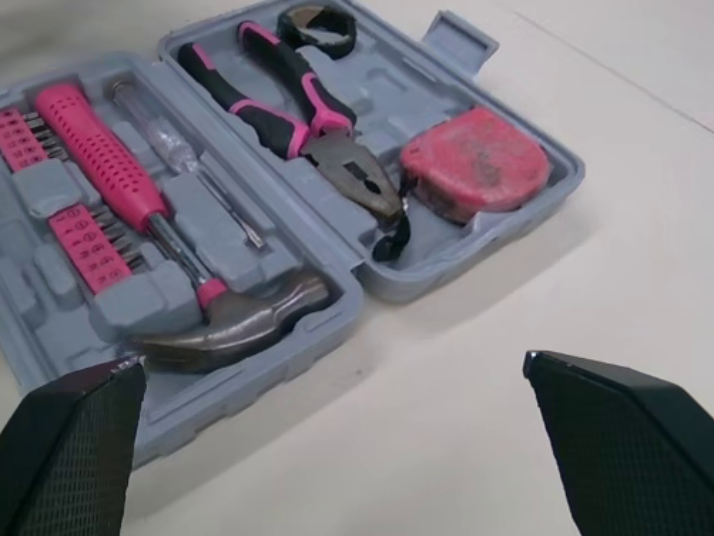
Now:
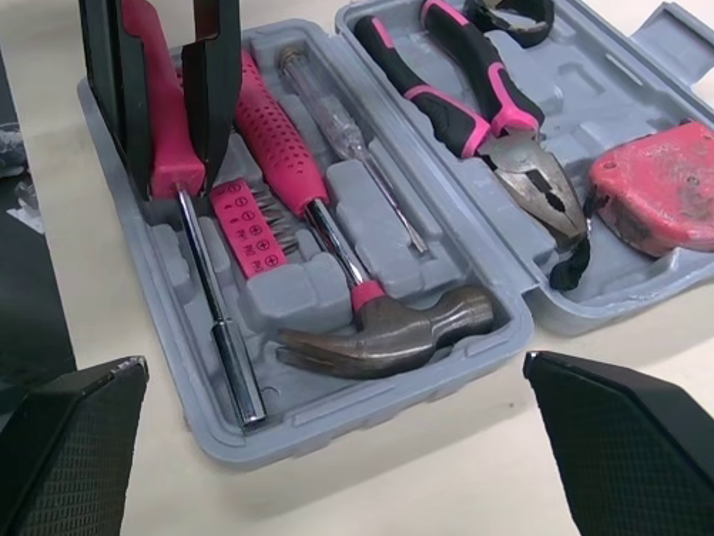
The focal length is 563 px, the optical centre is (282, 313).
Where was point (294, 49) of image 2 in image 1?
[121, 79]
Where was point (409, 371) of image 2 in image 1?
[256, 354]
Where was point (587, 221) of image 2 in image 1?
[403, 200]
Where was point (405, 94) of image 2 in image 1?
[229, 109]
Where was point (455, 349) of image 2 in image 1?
[296, 328]
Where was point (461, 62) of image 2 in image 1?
[280, 76]
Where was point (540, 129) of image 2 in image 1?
[355, 126]
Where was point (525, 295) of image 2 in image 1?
[354, 271]
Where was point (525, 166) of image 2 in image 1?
[343, 159]
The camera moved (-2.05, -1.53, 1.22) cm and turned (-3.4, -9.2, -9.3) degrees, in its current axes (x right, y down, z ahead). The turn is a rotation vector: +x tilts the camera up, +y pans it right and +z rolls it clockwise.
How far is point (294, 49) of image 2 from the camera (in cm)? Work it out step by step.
In image 1: (121, 79)
Lens distortion: small
Without the rotation = (121, 79) rotated by (3.4, 9.2, 9.3) degrees = (254, 30)
Disparity in x = 254 − 294 = -40 px
Pixels from centre = 254 − 282 = -28 px
Depth = (focal length × move right − pixels from centre × move ahead) ÷ disparity = (563 × (-2.05) − (-28) × 1.22) ÷ (-40) = (-1154.15 − (-34.16)) ÷ (-40) = -1119.99 ÷ (-40) = 28.0 cm
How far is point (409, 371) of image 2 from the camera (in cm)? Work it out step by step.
In image 1: (256, 354)
Lens distortion: small
Without the rotation = (256, 354) rotated by (3.4, 9.2, 9.3) degrees = (343, 323)
Disparity in x = 343 − 409 = -66 px
Pixels from centre = 343 − 282 = 61 px
Depth = (focal length × move right − pixels from centre × move ahead) ÷ disparity = (563 × (-2.05) − 61 × 1.22) ÷ (-66) = (-1154.15 − 74.42) ÷ (-66) = -1228.57 ÷ (-66) = 18.6 cm
